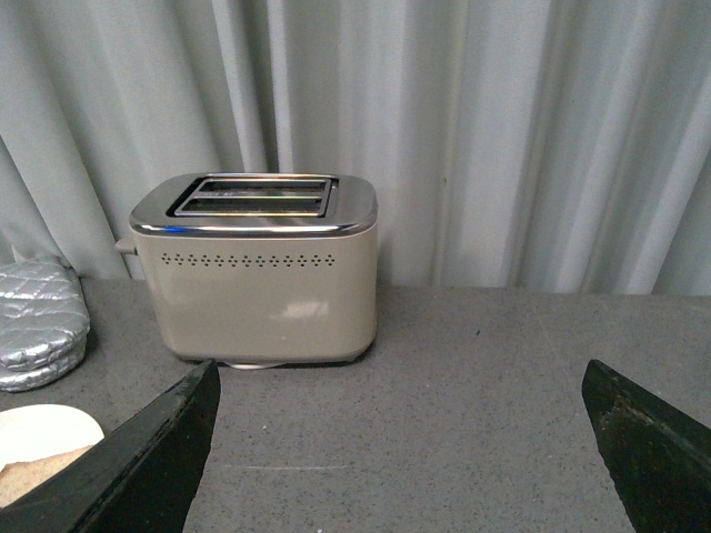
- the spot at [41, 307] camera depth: 22 inches
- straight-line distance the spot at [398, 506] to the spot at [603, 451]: 12 inches
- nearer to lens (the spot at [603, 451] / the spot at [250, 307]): the spot at [603, 451]
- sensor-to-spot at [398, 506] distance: 14 inches
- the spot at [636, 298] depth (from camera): 25 inches
